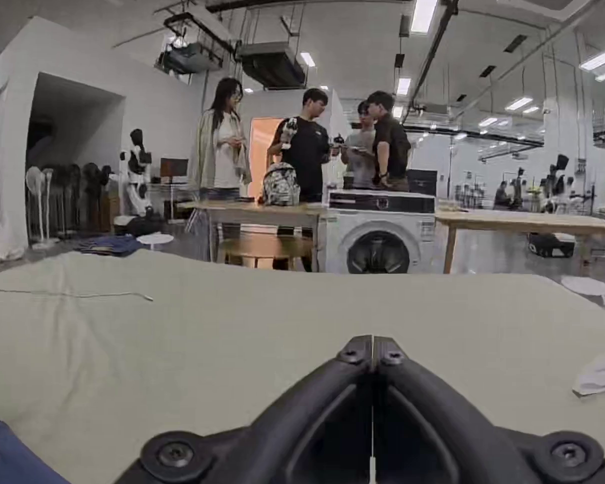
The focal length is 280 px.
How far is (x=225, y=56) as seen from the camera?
557.5cm

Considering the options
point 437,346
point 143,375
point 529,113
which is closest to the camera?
point 143,375

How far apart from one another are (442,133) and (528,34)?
383.2 centimetres

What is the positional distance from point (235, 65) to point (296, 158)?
524.2cm

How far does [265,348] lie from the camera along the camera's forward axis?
0.554 metres

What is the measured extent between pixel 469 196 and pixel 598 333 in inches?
305.45

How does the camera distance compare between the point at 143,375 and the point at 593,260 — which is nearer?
the point at 143,375

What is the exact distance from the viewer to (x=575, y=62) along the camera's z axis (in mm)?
3429

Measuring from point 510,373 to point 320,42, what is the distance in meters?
9.071

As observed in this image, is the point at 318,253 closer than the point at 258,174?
Yes

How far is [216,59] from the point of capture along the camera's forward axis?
5.326 meters

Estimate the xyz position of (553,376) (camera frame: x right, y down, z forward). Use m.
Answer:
(0.430, 0.266, 0.337)

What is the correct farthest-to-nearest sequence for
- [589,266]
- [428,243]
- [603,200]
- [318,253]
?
[603,200], [589,266], [318,253], [428,243]

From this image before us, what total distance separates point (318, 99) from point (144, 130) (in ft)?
13.859

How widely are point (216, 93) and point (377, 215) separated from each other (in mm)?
1654

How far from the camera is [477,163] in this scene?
21.791 ft

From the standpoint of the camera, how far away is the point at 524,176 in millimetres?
5163

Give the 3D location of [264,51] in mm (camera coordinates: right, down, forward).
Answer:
(-927, -3581, 4670)

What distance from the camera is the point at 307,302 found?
0.784 metres

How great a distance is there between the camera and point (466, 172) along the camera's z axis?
681.8cm

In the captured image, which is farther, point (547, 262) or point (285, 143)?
point (547, 262)

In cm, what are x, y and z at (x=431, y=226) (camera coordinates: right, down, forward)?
(68.1, -7.7, 139.5)

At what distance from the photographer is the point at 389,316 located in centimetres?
67.6
